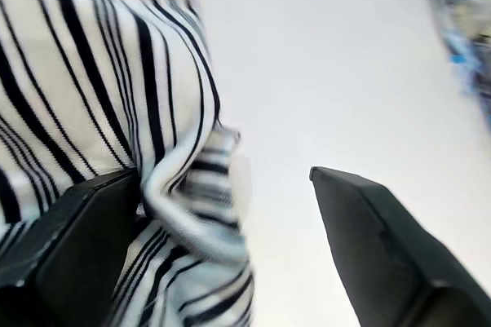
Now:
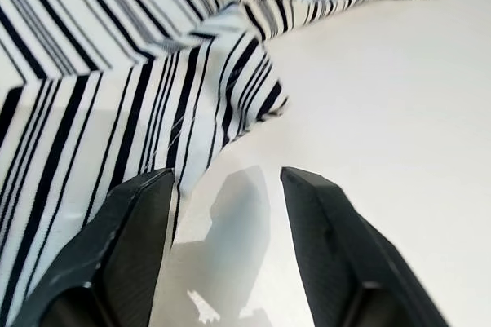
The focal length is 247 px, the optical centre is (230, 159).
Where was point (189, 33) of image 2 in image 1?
moved
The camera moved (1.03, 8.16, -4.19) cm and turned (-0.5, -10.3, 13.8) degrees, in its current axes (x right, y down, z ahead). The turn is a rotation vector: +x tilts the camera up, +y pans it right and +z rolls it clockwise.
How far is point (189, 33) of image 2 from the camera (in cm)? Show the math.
In image 1: it moved, so can't triangulate
Depth by eye ≈ 14.0 cm
